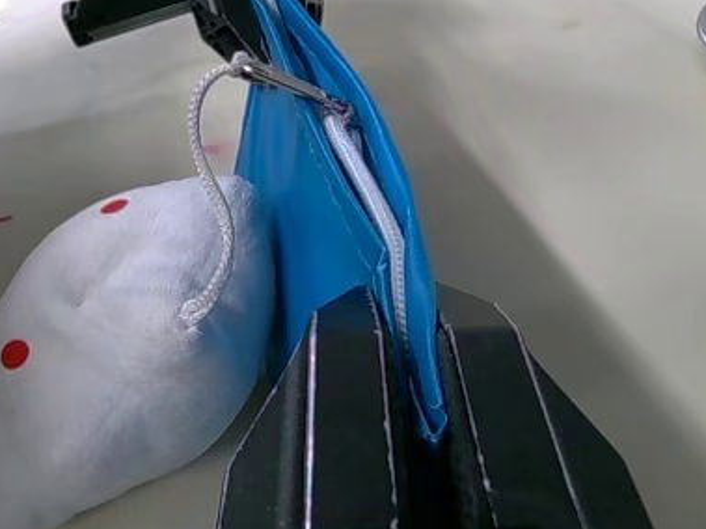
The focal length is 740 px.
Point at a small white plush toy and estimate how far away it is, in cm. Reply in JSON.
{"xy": [123, 347], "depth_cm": 14.8}
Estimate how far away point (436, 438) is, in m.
0.069
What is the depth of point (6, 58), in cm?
35.5
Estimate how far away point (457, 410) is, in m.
0.066
